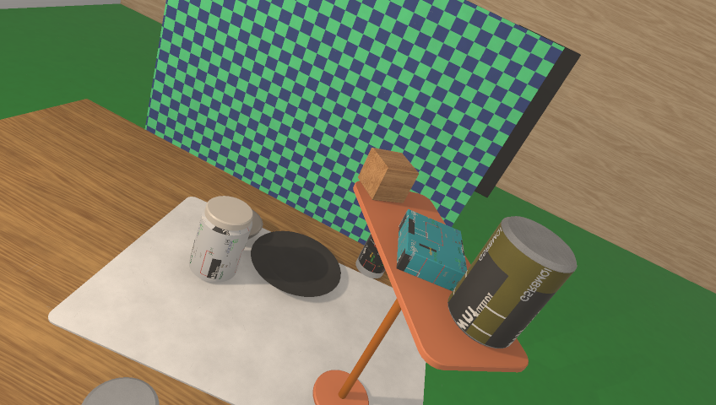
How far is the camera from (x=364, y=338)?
75.9cm

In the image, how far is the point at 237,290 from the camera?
73.6cm

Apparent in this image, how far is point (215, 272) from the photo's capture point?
2.330ft

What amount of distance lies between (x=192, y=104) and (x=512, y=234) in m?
1.105

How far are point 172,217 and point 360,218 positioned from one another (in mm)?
559

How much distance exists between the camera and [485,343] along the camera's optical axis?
41.1cm

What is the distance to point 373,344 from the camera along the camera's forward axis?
0.577m

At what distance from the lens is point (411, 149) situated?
112.8 cm

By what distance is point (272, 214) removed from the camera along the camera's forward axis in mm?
952

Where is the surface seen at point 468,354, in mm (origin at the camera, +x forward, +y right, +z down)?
(399, 100, 138)

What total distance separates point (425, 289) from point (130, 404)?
302 mm

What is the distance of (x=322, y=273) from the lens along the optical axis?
33.26 inches

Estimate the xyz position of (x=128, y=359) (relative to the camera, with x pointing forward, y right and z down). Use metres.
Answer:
(0.572, -0.299, 0.205)

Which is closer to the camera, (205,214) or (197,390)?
(197,390)

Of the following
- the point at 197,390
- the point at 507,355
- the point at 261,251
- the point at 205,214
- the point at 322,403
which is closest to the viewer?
the point at 507,355

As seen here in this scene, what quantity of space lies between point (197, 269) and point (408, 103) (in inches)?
25.18

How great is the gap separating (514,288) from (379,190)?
0.228 m

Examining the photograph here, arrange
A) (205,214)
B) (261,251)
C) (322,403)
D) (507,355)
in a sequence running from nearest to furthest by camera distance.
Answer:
(507,355) < (322,403) < (205,214) < (261,251)

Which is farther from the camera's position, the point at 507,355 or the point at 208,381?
the point at 208,381

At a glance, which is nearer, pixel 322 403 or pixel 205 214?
pixel 322 403

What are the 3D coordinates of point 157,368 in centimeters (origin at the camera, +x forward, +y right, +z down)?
(57.5, -26.2, 21.7)

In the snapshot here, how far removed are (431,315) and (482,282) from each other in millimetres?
61

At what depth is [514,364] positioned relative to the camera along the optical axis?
41.2 cm
